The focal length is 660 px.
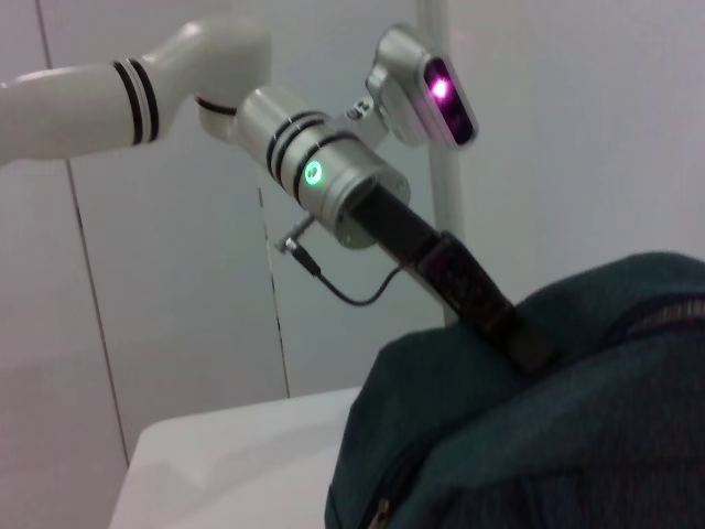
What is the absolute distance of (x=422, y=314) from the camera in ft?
4.735

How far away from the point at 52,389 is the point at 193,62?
1260mm

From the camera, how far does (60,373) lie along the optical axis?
1.506 metres

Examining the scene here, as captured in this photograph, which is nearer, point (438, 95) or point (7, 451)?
point (438, 95)

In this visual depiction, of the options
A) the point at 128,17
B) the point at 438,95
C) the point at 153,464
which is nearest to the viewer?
the point at 438,95

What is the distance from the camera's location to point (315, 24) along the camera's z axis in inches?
50.44

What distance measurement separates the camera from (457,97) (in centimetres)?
45.0

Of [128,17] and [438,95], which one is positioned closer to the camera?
[438,95]

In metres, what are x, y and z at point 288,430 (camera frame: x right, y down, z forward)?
(-0.069, 0.157, 0.641)

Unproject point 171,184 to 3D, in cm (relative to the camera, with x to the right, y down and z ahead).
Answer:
(-39.6, -17.2, 140.7)

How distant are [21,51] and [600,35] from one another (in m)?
1.098

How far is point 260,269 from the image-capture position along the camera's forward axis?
4.829 feet

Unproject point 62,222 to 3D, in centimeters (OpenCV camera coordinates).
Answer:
(-62.4, -9.3, 141.1)

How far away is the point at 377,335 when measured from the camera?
149.1cm

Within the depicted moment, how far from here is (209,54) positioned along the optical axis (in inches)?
18.85

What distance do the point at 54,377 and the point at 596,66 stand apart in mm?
1299

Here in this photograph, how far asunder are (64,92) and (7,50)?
1051 mm

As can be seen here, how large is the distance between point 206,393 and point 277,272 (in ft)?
1.135

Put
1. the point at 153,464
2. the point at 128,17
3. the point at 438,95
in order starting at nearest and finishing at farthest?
the point at 438,95 → the point at 153,464 → the point at 128,17

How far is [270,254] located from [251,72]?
960 mm

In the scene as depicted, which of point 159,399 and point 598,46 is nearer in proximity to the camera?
point 598,46

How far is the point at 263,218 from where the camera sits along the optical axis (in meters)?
1.420

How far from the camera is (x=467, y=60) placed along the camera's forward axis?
1116 mm
